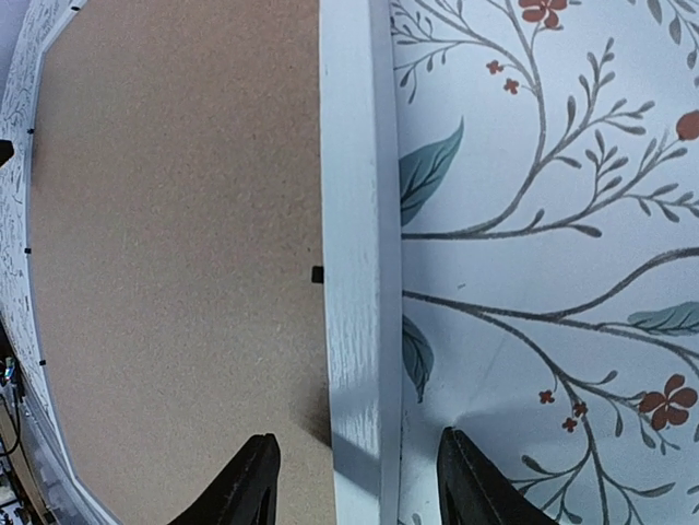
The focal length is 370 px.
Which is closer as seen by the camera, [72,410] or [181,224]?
[181,224]

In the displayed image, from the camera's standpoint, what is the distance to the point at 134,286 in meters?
0.148

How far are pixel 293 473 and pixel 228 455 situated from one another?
0.031m

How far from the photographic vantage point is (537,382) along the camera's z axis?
8.2cm

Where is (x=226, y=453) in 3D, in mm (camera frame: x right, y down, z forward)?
(-50, 77, 130)

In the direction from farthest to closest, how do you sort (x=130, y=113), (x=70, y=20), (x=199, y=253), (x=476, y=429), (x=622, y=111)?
(x=70, y=20) > (x=130, y=113) > (x=199, y=253) > (x=476, y=429) > (x=622, y=111)

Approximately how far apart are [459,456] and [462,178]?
69 mm

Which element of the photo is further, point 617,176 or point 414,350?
point 414,350

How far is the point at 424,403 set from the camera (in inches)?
3.84

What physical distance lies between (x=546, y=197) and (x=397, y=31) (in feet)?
0.201

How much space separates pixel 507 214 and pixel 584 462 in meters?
0.070

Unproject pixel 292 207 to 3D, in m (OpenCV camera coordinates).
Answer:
(-0.017, -0.015, 0.104)

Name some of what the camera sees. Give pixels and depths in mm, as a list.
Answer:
- board (176,241): 130 mm

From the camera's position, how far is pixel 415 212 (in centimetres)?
9.5

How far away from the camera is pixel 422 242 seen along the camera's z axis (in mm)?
95

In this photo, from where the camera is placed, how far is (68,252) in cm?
18.7

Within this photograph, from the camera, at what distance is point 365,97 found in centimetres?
8.2

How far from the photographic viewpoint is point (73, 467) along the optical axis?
252 millimetres
